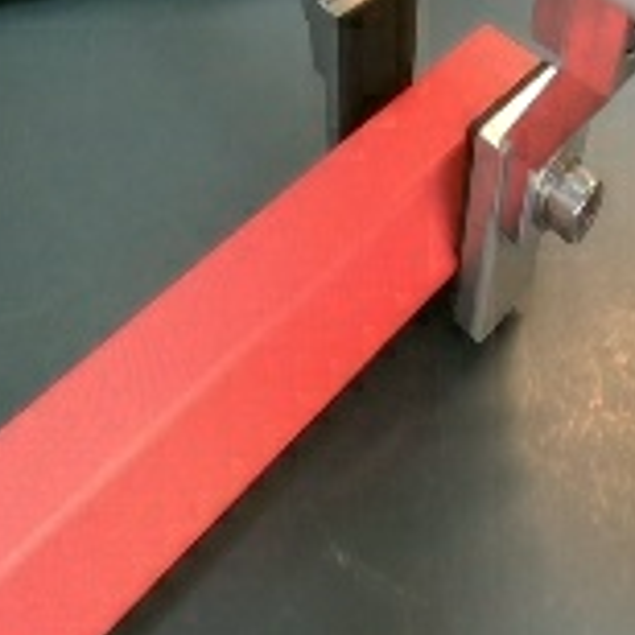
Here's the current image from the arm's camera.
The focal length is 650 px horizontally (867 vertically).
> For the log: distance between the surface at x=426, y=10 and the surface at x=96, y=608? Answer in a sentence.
I get 0.163 metres.
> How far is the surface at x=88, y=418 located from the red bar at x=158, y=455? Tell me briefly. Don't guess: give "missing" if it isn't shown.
Around 0.012 metres.
